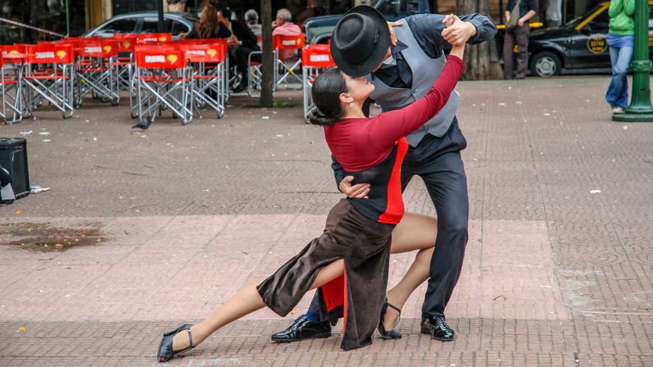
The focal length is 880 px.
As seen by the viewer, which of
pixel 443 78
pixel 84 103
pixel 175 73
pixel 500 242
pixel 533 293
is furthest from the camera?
pixel 84 103

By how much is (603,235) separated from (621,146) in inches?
159

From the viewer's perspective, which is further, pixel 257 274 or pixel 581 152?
pixel 581 152

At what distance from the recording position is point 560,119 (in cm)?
1246

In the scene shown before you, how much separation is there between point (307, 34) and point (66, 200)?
13166 mm

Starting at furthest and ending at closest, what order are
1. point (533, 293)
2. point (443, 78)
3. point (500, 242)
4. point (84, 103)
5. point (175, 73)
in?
point (84, 103) → point (175, 73) → point (500, 242) → point (533, 293) → point (443, 78)

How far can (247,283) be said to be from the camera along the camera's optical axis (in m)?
5.55

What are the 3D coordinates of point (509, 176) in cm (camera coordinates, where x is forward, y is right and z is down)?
(877, 182, -7)

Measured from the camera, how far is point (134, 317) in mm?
4949

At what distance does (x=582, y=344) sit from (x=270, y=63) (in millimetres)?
11143

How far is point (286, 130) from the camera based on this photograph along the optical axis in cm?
1234

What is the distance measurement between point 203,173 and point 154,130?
11.6ft

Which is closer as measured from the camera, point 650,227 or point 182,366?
point 182,366

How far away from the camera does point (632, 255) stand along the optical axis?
5910 millimetres

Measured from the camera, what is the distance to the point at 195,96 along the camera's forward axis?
1512 centimetres

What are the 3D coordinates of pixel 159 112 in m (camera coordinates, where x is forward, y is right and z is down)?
(14.38, -2.72, -1.16)

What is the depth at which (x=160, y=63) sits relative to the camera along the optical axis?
12.8 meters

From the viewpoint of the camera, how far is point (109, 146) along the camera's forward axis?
11312 mm

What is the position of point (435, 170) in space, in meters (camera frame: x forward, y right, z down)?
(4.39, 0.54, -0.06)

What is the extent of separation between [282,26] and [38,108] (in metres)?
4.84

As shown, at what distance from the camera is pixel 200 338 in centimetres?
421

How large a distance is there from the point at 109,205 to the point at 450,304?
157 inches

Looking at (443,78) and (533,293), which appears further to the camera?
(533,293)
